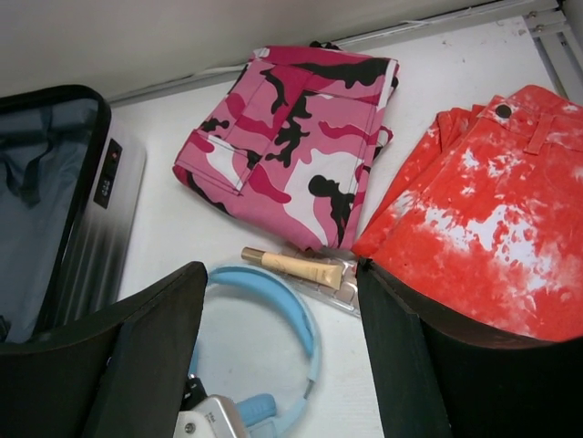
How far away does point x=247, y=326 sit from the point where this was shot (inches)?

17.2

How far does the folded red-and-white garment at x=492, y=219 lie from the point of view of this shot (inches)?

15.0

For this image, determine the depth of the folded pink camouflage garment at x=291, y=137. (Unit: inches)

19.5

Depth reading at the small beige tube at x=296, y=267 (inches)?

16.7

Range to point x=15, y=309 (inches)?

20.1

Work out how far point x=437, y=184 is from the camera's viewpoint. (Unit: inches)

16.2

What's the depth to point x=319, y=381 (inches)?

15.5

